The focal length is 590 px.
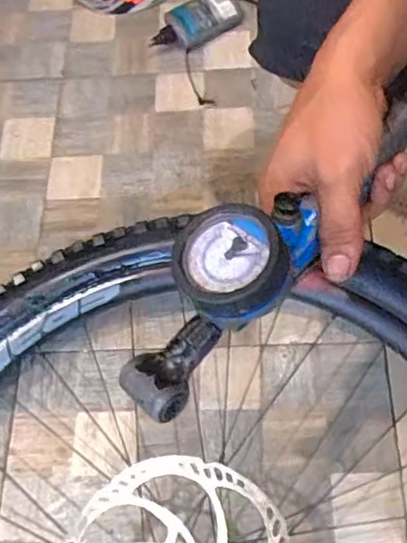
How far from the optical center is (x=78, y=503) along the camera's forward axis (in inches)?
23.20

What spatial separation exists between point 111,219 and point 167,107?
6.99 inches

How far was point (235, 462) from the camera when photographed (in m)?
0.592

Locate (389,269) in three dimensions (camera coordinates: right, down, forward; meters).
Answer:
(0.173, -0.002, 0.541)

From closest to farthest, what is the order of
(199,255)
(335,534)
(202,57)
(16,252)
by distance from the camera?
1. (199,255)
2. (335,534)
3. (16,252)
4. (202,57)

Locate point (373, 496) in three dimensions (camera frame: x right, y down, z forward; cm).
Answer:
(16.5, 21.9, 56.4)

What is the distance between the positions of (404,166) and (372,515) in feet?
1.176

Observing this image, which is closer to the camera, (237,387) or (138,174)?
(237,387)

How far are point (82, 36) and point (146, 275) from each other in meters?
0.452

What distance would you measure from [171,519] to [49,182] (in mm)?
455

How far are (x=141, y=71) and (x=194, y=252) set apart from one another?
56.8cm

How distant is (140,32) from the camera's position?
869mm

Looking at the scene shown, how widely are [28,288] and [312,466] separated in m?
0.340

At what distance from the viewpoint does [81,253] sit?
0.618m

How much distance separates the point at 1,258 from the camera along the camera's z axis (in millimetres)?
721

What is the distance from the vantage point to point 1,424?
2.083ft

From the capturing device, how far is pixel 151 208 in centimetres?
73.4

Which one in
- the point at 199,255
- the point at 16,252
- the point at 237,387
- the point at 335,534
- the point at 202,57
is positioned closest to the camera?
the point at 199,255

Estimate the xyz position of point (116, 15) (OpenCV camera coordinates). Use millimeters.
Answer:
(-128, -378, 880)

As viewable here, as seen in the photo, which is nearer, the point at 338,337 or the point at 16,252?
the point at 338,337

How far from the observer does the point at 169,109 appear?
79.2 centimetres

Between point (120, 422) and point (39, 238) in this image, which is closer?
point (120, 422)

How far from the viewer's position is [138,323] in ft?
2.184
